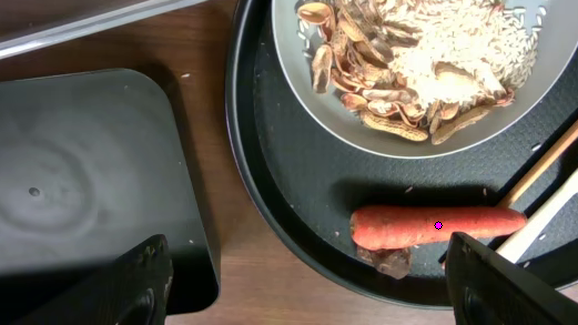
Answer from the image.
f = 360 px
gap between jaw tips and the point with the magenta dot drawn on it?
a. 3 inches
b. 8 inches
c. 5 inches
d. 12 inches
b.
